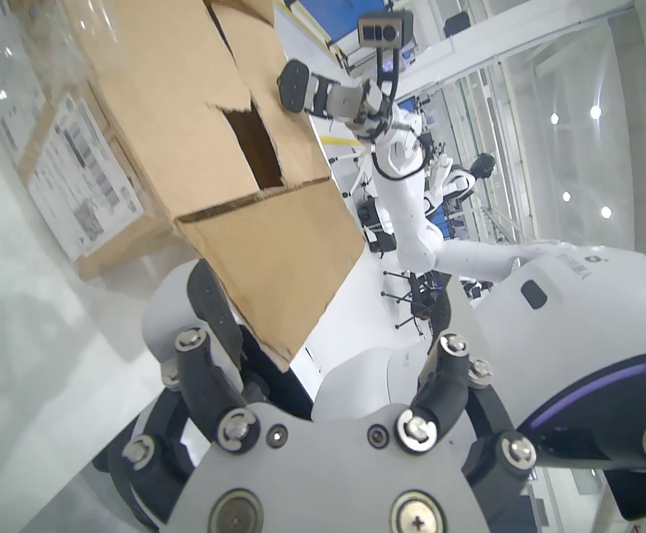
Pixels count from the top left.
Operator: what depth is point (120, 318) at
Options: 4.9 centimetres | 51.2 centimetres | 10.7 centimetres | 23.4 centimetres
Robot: 23.4 centimetres
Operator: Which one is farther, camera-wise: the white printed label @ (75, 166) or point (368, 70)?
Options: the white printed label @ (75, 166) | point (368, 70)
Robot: point (368, 70)
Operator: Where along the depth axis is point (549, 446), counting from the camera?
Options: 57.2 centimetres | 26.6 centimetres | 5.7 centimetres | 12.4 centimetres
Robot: 26.6 centimetres
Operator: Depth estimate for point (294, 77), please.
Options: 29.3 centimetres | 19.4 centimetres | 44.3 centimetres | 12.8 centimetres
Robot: 29.3 centimetres
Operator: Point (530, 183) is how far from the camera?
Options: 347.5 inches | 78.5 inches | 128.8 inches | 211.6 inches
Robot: 211.6 inches
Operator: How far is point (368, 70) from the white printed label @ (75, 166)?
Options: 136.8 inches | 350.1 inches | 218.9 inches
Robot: 218.9 inches
